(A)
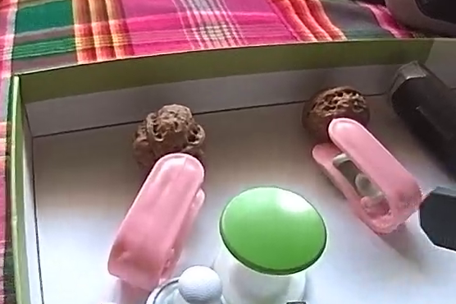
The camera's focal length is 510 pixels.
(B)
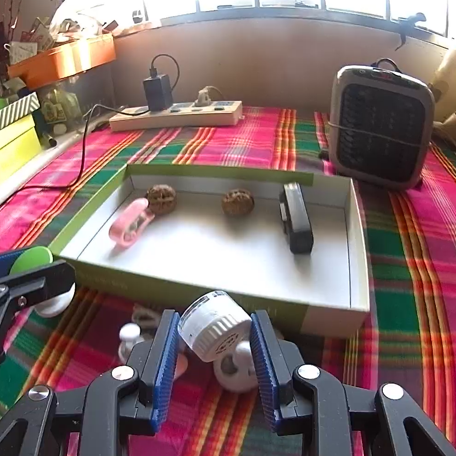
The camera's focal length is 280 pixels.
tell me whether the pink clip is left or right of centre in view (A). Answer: left
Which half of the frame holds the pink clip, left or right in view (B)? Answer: left
